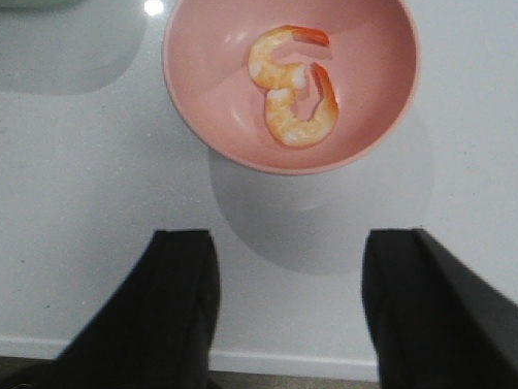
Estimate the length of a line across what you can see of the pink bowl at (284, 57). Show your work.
True span ≈ 13.5 cm
Endpoints: (163, 57), (418, 57)
Apparent span = 418 - 163 = 255 px
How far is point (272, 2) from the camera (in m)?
0.313
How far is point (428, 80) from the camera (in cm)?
33.1
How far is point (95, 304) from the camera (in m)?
0.283
